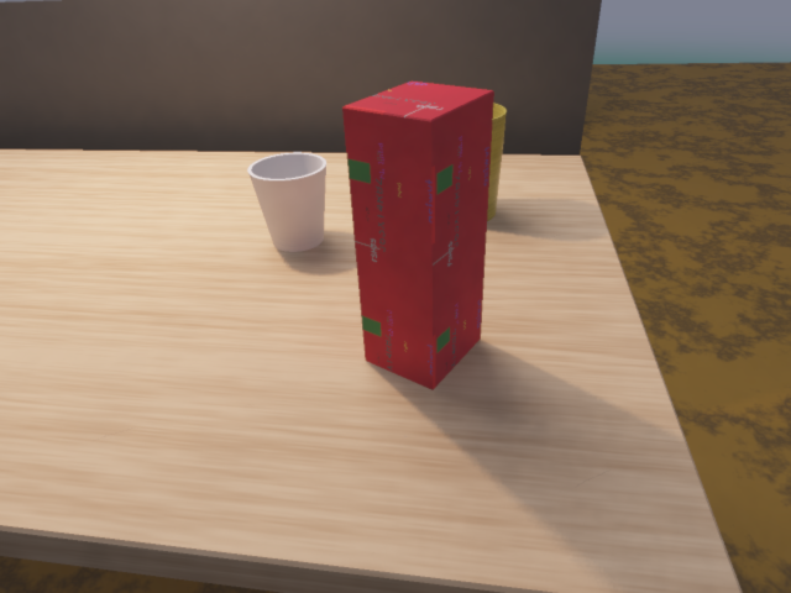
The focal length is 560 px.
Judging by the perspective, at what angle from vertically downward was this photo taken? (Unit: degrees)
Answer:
57 degrees.
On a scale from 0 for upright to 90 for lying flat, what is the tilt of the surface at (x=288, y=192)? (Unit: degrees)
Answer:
8 degrees.
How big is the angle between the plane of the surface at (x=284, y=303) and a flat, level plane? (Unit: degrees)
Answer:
0 degrees.
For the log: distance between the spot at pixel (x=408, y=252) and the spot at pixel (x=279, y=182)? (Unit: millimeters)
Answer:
219 millimetres.
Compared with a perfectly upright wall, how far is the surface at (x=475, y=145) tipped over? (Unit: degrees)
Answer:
0 degrees.
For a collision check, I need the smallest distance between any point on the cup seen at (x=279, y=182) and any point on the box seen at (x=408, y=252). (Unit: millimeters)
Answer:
148 millimetres.
